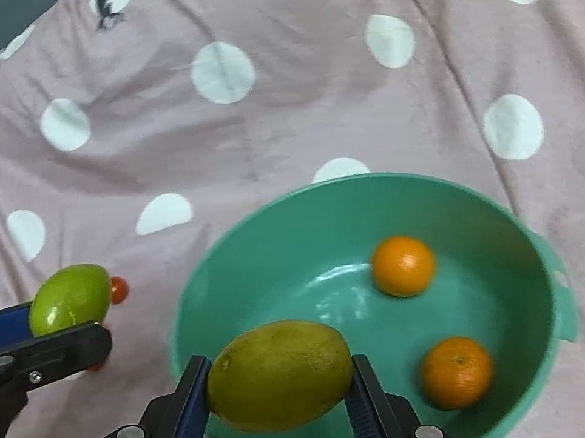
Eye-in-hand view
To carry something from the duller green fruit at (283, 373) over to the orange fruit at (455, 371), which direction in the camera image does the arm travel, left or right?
right
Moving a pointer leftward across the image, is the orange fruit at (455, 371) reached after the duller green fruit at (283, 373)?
no
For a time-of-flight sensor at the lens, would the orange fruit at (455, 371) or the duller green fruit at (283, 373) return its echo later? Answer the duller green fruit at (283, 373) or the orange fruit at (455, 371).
the orange fruit
